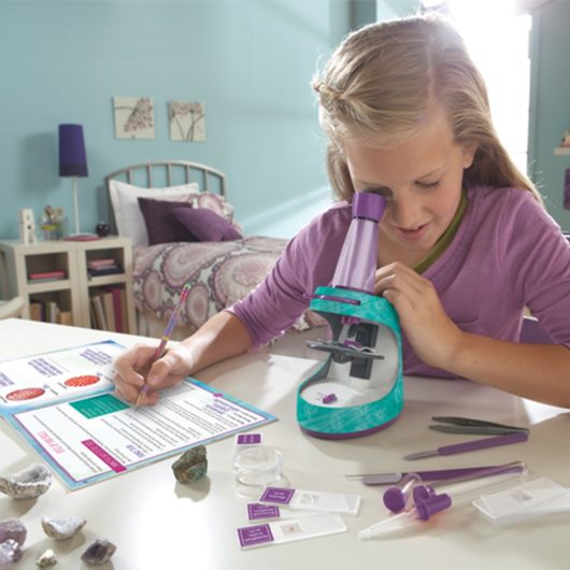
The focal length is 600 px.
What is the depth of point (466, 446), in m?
0.66
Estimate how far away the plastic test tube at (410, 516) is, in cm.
51.9
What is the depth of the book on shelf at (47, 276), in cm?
308.2
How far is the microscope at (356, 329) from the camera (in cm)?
73.4
